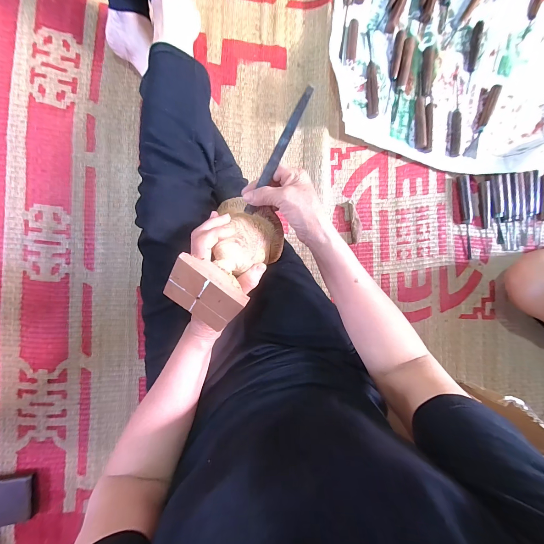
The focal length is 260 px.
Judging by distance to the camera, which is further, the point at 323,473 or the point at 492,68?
the point at 492,68

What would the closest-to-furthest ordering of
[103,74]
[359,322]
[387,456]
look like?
[387,456] < [359,322] < [103,74]

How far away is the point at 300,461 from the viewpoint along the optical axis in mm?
206

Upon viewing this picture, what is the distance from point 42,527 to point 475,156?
3.738 ft

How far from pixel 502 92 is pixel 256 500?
0.869 meters

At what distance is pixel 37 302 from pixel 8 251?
4.15 inches

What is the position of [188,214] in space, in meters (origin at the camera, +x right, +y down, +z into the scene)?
(-0.113, -0.077, 0.345)

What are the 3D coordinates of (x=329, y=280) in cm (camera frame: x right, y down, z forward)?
(7.7, 1.1, 34.3)

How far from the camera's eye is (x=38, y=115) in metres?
0.476

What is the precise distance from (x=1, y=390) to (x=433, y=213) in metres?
0.926

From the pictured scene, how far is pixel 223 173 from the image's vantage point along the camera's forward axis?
43.1cm

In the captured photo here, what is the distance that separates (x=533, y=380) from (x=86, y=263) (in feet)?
3.292

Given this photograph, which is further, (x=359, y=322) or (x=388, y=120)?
(x=388, y=120)

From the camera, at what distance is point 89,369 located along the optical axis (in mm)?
491

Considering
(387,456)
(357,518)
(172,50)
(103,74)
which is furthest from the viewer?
(103,74)

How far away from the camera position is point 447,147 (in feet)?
1.867

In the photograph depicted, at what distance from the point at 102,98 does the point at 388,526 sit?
0.721 m

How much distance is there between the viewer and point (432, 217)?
22.62 inches

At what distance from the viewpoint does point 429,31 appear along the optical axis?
1.838ft

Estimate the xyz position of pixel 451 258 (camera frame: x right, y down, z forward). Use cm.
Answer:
(40.3, -2.9, 57.6)

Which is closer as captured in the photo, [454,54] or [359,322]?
[359,322]

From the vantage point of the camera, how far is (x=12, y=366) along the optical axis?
46.6cm

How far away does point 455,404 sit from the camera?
23.0 cm
